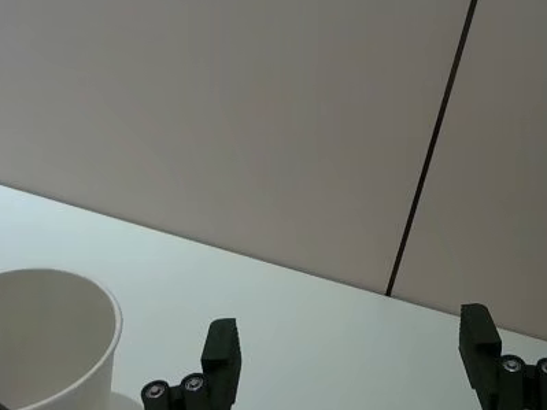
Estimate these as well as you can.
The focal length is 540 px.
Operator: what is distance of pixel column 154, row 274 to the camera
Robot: about 45.0 centimetres
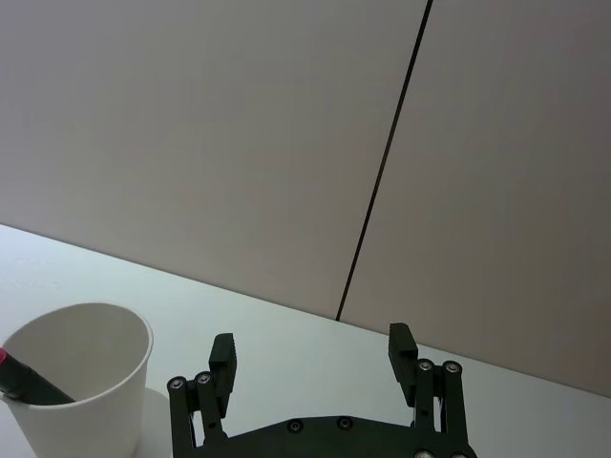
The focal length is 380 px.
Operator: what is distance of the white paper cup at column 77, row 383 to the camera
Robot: about 27.3 centimetres
